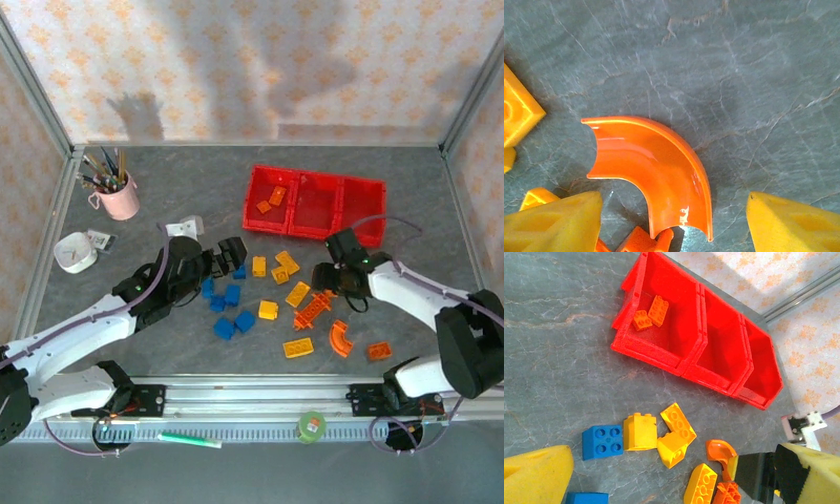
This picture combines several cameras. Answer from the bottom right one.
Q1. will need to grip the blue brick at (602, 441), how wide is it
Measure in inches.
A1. About 1.3 in.

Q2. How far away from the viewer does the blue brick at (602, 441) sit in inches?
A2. About 8.3 in.

